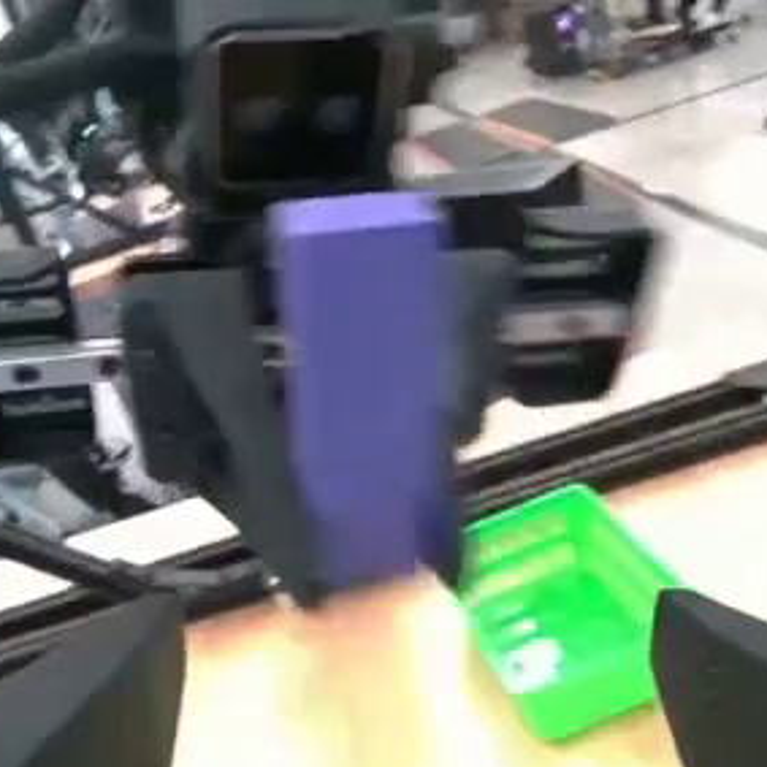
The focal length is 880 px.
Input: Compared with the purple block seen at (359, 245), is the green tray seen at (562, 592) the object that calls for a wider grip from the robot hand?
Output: yes
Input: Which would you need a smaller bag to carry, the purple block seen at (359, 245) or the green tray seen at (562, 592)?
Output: the purple block
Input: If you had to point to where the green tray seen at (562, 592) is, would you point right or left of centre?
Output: right
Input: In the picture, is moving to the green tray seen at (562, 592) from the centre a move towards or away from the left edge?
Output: away from
